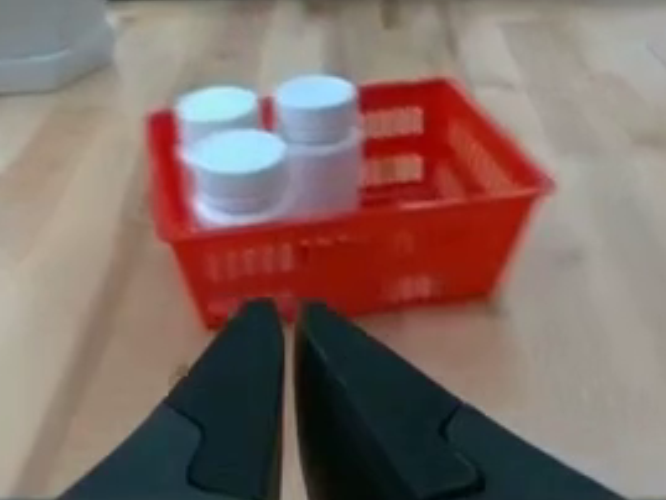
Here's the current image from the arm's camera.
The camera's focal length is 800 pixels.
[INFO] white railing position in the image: No white railing in this image
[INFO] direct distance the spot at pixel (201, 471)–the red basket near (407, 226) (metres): 0.26
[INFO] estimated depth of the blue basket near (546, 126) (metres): Not visible
